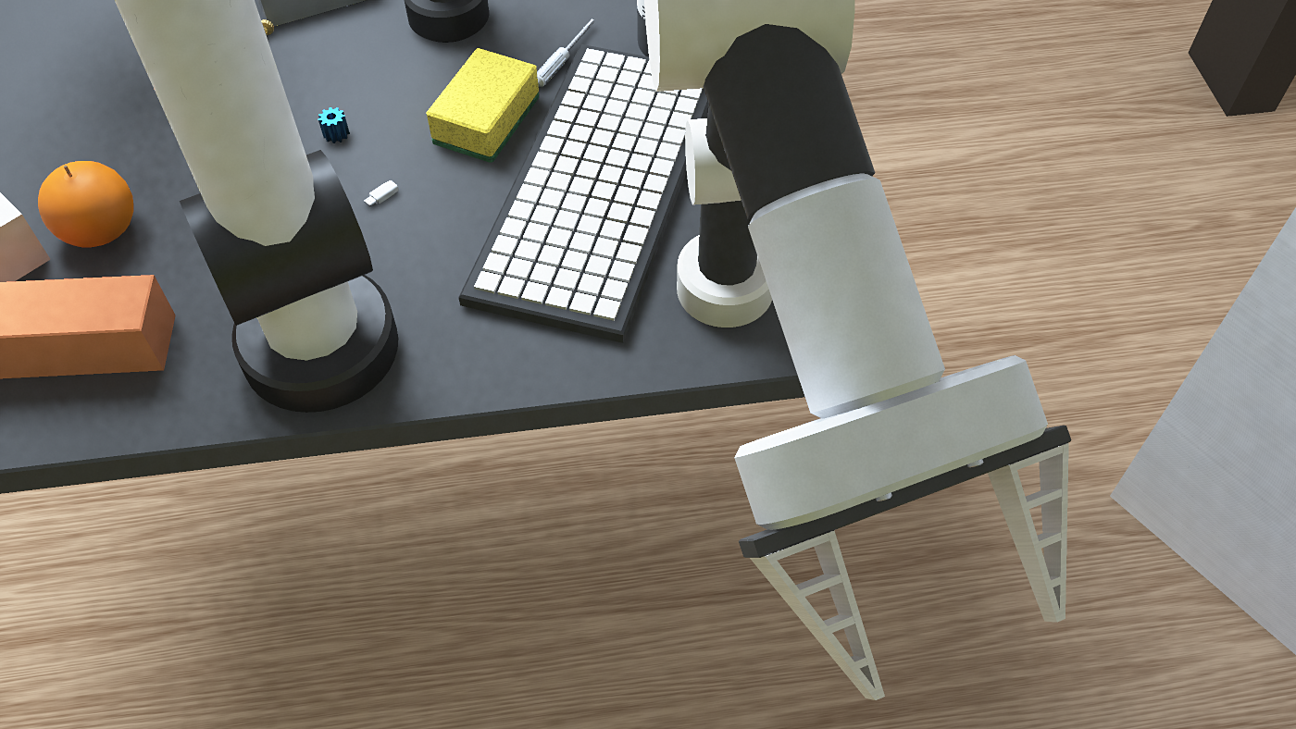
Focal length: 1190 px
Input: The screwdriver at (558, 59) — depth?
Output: 105.9 centimetres
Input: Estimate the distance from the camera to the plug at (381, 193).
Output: 97.1 centimetres
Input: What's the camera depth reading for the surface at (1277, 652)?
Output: 150.4 centimetres
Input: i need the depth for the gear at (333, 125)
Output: 100.1 centimetres
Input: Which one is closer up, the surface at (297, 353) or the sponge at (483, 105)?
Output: the surface at (297, 353)
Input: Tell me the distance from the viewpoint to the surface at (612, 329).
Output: 88.3 centimetres
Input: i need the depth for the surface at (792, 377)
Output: 87.5 centimetres
